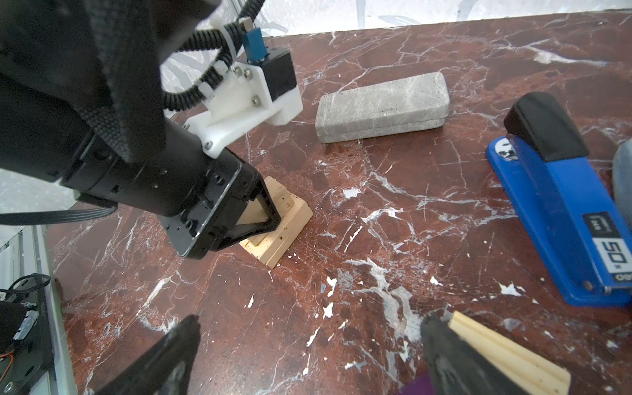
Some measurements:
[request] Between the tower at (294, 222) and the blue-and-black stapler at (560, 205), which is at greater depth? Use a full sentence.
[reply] Of the tower at (294, 222) and the blue-and-black stapler at (560, 205), the camera is farther from the tower.
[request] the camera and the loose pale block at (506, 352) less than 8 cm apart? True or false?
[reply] false
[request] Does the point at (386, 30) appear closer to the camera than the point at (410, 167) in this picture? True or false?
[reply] false
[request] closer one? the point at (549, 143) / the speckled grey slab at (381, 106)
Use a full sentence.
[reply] From the camera's viewpoint, the closer of the point at (549, 143) and the speckled grey slab at (381, 106) is the point at (549, 143).
